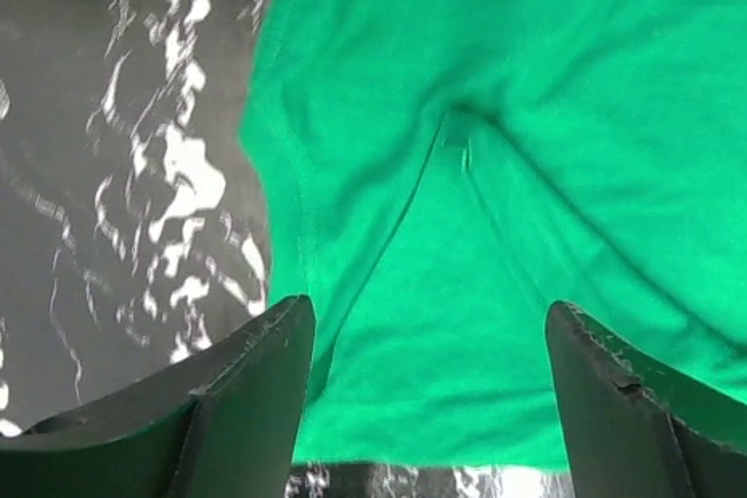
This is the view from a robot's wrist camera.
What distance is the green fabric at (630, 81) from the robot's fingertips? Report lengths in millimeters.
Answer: roughly 147 mm
